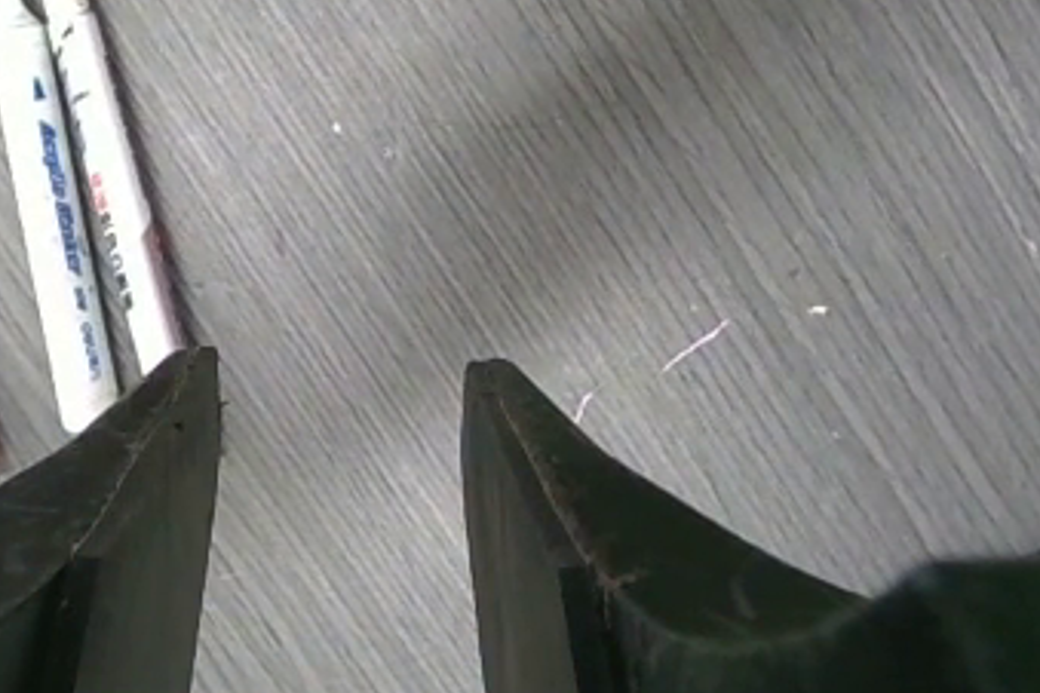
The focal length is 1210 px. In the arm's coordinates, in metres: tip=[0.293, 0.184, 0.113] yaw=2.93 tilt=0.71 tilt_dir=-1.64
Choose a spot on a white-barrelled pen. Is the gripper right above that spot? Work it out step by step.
White-barrelled pen: pixel (19, 53)
Where the gripper would land: (402, 239)
Gap right in the picture: about -0.078 m
Gap up in the picture: about 0.038 m
Picture right, in the arm's axes = (cos(yaw), sin(yaw)) = (cos(2.93), sin(2.93)) = (-0.978, 0.210)
Picture up, in the arm's axes = (-sin(yaw), cos(yaw)) = (-0.210, -0.978)
Move = gap right * picture right + gap up * picture up = -0.078 * (-0.978, 0.210) + 0.038 * (-0.210, -0.978) = (0.068, -0.054) m
New position = tip + move = (0.293, 0.184) + (0.068, -0.054) = (0.361, 0.130) m
Distance to move = sqrt(0.068^2 + (-0.054)^2) = 0.087 m
Lined up (within 0.02 m)? 0.087 >= 0.02, so no
